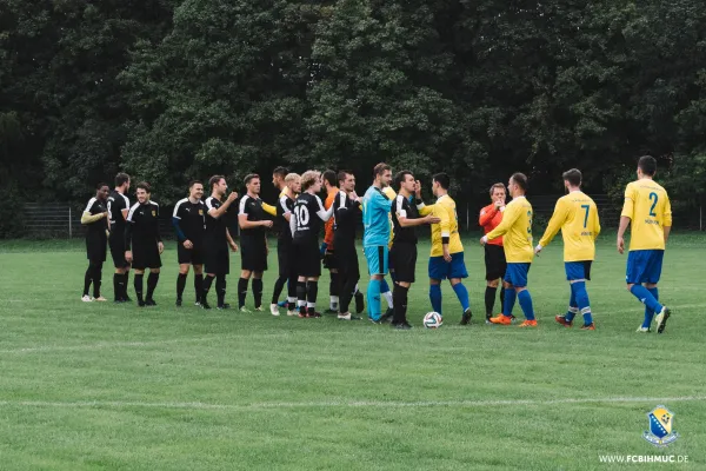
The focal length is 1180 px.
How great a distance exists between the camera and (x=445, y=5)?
171 feet

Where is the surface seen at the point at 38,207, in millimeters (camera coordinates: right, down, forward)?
(-13790, -1211, 51812)

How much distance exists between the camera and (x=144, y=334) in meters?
14.8

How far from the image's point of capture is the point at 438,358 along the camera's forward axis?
1204 cm

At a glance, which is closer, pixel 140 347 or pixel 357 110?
pixel 140 347

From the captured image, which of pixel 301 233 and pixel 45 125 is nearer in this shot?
pixel 301 233

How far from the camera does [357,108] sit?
1922 inches

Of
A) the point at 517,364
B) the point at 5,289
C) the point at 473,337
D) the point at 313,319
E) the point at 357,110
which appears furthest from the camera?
the point at 357,110

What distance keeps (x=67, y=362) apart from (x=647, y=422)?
6148 millimetres

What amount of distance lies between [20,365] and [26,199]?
42212 mm

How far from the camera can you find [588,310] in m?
15.0

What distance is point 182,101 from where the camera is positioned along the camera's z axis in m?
49.9

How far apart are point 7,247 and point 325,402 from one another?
3912cm

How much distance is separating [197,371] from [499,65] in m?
40.9

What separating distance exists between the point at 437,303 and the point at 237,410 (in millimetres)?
7187

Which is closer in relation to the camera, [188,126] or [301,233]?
[301,233]

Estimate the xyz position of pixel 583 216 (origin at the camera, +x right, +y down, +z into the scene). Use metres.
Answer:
(2.98, -0.25, 15.30)

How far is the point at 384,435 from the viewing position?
8258mm

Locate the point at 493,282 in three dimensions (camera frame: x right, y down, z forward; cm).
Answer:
(196, 65, 1652)

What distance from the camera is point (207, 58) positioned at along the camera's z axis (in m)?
49.9

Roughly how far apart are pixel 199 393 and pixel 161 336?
4.74 metres

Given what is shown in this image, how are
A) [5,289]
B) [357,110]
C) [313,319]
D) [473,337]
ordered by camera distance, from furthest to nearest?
[357,110], [5,289], [313,319], [473,337]

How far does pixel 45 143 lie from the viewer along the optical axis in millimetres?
54000
